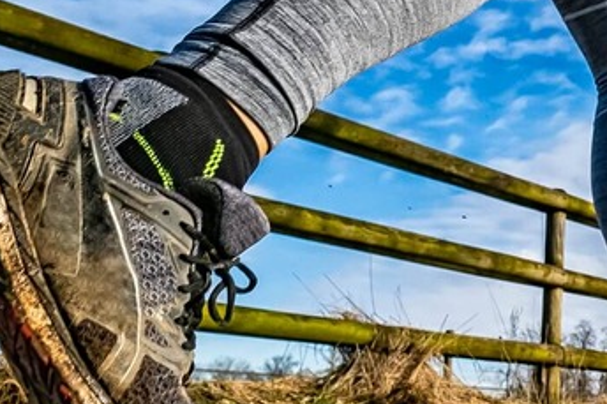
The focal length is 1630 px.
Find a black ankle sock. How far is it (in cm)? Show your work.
Position in the image: (184, 129)
Opposite edges: (124, 92), (253, 172)
Size in the image = √((253 - 124)² + (172 - 92)²) = 152 px
True size ≈ 8.6 cm
Distance = focal length · true size / size in the image = 1630 · 8.6 / 152 = 92.2 cm
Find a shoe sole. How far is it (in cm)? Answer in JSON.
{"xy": [18, 293], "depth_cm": 89.1}
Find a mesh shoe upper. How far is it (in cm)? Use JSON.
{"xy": [117, 242], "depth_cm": 91.6}
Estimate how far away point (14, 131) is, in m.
0.898
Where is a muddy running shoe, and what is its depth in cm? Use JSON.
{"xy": [82, 267], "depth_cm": 90.9}
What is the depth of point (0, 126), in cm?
89.6
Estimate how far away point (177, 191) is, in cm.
94.2
